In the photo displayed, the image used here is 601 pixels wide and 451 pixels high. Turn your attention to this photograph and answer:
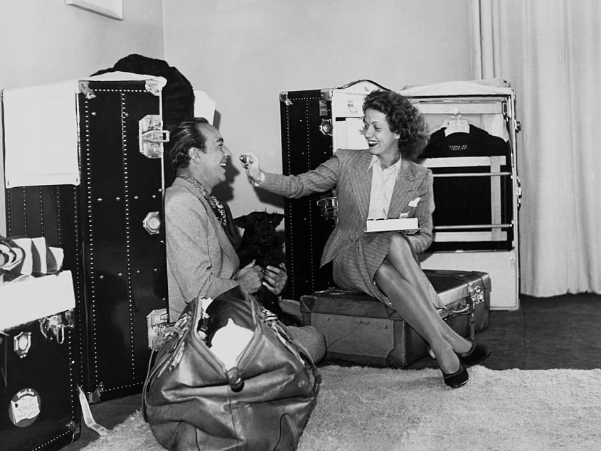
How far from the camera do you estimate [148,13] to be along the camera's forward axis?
490 cm

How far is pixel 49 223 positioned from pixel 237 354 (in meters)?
1.07

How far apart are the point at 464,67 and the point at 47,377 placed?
363 centimetres

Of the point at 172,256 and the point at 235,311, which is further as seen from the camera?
the point at 172,256

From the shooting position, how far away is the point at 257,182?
343 cm

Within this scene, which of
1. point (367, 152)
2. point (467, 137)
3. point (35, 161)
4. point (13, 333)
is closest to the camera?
point (13, 333)

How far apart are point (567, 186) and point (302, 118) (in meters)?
2.09

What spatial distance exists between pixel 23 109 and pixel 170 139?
1.97 ft

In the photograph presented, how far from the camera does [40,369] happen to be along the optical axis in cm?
238

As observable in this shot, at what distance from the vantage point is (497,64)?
5.03m

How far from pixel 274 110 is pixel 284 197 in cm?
148

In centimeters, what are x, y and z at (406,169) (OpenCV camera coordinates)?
(51, -27, 368)

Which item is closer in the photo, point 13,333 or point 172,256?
point 13,333

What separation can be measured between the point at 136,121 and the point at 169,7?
237 cm

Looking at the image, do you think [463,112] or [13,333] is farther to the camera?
[463,112]

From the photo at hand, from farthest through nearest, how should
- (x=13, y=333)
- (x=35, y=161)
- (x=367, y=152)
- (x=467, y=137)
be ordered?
(x=467, y=137)
(x=367, y=152)
(x=35, y=161)
(x=13, y=333)

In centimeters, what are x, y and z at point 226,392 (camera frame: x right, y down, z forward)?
(-22, 49, 227)

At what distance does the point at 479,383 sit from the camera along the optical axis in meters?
3.10

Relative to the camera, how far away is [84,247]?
2.89 m

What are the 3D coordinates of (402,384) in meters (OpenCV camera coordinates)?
(0.42, 0.65, 3.15)

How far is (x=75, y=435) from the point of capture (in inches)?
99.5

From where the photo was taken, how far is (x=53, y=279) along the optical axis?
2.43 meters

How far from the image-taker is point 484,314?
4.14 meters
